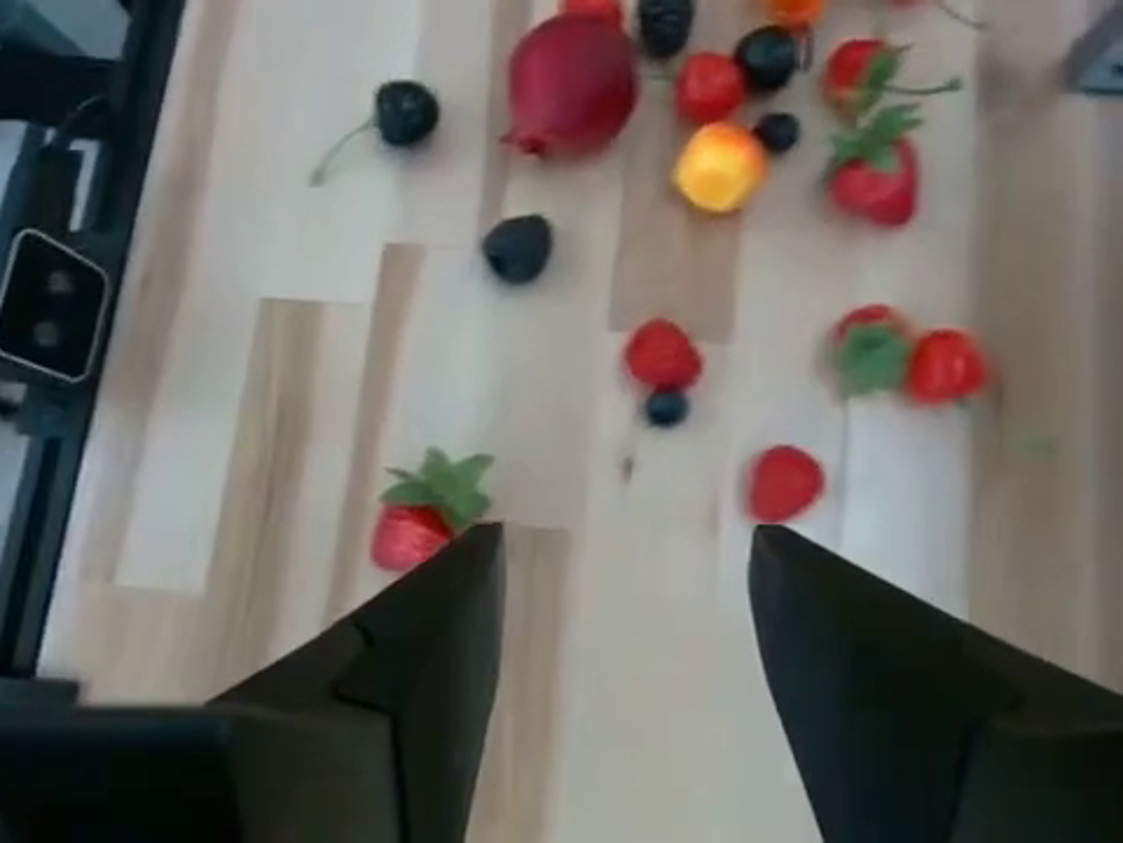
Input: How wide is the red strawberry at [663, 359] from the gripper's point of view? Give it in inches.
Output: 1.1 inches or so.
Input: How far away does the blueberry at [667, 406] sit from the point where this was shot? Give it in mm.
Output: Its depth is about 265 millimeters.
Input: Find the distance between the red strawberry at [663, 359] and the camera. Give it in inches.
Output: Estimated at 10.2 inches.
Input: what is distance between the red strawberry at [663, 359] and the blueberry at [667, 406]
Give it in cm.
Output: Just about 1.7 centimeters.
